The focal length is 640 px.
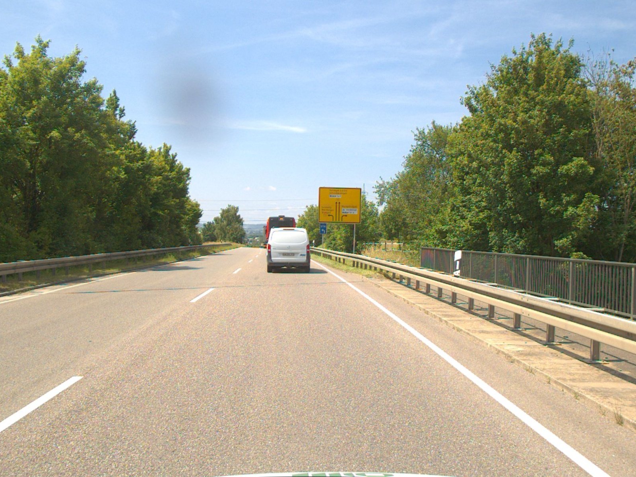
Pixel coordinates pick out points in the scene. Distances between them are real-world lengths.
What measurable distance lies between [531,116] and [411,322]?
13.4 meters

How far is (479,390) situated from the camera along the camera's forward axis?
655 cm

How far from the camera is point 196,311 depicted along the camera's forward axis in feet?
43.3

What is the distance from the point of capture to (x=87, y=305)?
14.4 meters

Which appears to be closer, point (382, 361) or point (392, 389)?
point (392, 389)

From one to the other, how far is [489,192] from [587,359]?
1587cm

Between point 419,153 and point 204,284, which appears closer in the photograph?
point 204,284

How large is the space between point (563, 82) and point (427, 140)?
45.5 ft

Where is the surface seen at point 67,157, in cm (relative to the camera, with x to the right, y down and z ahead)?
(-1088, -337, 2774)

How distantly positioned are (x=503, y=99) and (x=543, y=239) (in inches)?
199

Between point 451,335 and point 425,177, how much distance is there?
27242 millimetres

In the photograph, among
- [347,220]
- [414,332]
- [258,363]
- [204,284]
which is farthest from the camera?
[347,220]

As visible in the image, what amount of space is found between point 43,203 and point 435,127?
21.2m

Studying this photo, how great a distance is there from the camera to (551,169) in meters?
24.0

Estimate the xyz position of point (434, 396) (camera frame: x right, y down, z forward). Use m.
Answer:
(1.13, 1.47, 6.26)

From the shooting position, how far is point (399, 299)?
52.3ft

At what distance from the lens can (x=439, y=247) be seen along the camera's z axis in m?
24.9

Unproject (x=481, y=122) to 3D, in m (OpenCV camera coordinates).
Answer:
(6.78, -4.58, 26.71)

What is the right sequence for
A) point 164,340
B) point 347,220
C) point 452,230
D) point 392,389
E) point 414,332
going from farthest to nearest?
point 347,220
point 452,230
point 414,332
point 164,340
point 392,389

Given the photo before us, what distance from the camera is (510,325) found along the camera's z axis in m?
10.7

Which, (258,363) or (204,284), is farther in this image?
(204,284)

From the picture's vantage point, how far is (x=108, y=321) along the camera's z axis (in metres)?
11.6

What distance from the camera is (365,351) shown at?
8645 millimetres
